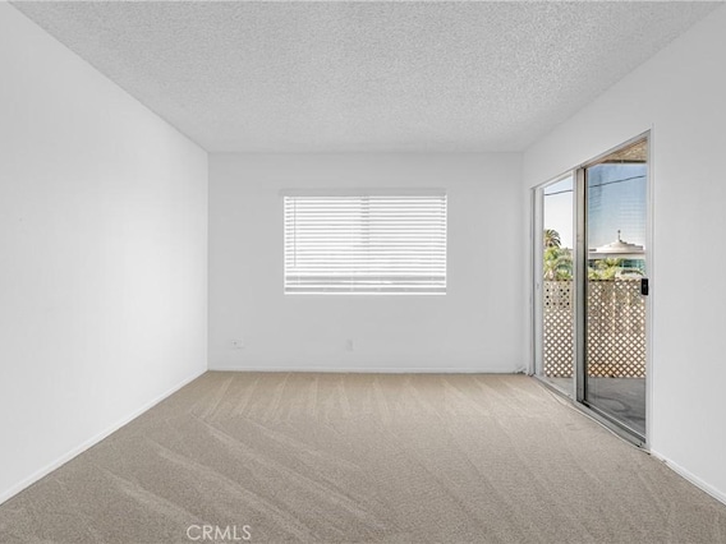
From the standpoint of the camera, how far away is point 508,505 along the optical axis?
7.05 ft

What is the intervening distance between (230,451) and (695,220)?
3.08m

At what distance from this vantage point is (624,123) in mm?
3000

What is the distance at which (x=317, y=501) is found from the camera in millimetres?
2178

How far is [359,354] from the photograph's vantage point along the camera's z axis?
4953 mm

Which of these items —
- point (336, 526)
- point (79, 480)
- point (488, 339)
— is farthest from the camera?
point (488, 339)

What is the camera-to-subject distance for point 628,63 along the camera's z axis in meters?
2.80

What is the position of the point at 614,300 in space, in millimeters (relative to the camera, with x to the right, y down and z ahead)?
(1982, 227, 3392)

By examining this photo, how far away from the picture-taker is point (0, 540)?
6.20 ft

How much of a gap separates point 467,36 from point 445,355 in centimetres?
338

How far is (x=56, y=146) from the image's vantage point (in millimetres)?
2576

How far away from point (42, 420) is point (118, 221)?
4.75 ft

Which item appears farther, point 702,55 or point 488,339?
point 488,339

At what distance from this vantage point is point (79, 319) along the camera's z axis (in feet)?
9.18

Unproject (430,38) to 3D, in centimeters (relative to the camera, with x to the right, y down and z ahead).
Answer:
(39, -136, 251)

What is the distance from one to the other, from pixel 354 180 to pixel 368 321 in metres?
1.63

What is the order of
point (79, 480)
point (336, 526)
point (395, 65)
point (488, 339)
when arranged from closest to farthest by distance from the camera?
point (336, 526) → point (79, 480) → point (395, 65) → point (488, 339)

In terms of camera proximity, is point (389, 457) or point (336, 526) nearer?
point (336, 526)

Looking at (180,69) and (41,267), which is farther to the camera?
(180,69)

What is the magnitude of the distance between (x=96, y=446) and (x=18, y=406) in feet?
2.39

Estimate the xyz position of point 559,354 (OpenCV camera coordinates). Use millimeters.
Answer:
(2061, 866, 4517)

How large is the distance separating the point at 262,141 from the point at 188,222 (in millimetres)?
1148

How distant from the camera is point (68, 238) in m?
2.68
